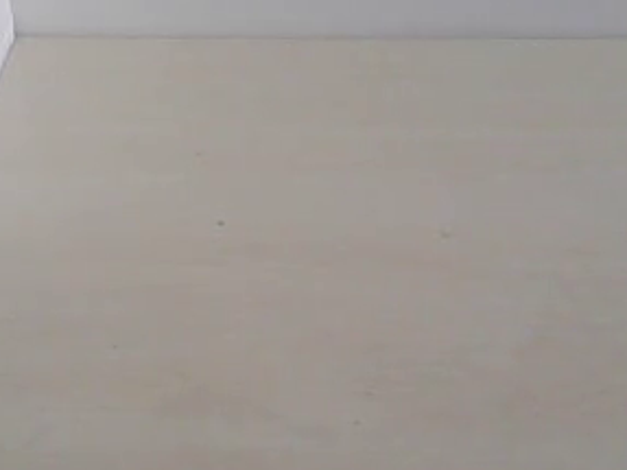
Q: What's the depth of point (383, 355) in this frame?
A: 42 cm
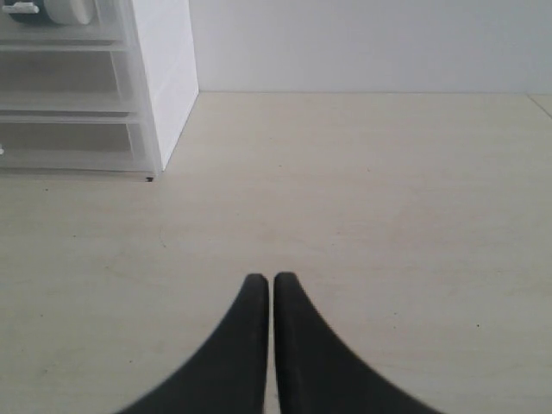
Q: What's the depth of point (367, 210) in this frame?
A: 42 cm
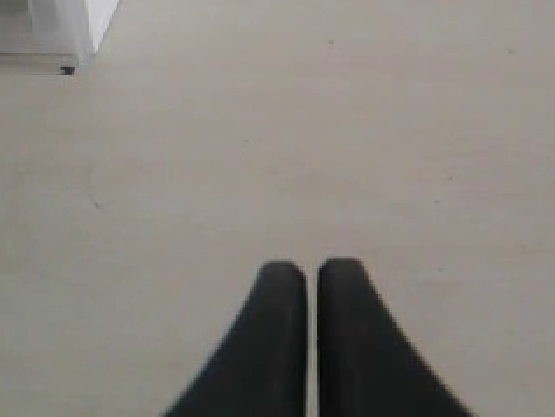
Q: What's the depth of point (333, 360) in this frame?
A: 9 cm
